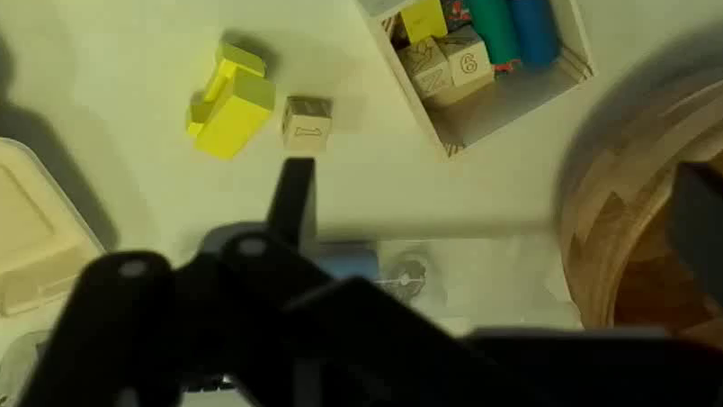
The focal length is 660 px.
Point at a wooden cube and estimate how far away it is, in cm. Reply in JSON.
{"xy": [307, 124], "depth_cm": 48.1}
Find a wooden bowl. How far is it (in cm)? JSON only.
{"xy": [623, 185], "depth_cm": 45.4}
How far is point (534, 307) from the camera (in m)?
0.68
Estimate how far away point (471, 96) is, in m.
0.50
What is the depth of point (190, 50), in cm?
45.9
